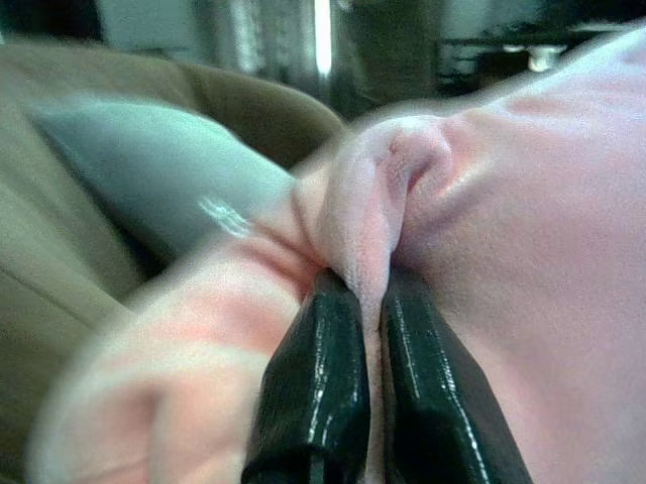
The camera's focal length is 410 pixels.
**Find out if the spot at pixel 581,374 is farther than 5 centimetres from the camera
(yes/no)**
yes

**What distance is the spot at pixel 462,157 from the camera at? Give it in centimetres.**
10.4

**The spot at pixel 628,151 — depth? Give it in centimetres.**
10.7

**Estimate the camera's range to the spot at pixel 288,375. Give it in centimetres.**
6.6

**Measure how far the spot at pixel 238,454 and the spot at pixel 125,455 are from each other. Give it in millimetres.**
31

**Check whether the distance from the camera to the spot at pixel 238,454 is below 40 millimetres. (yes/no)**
no

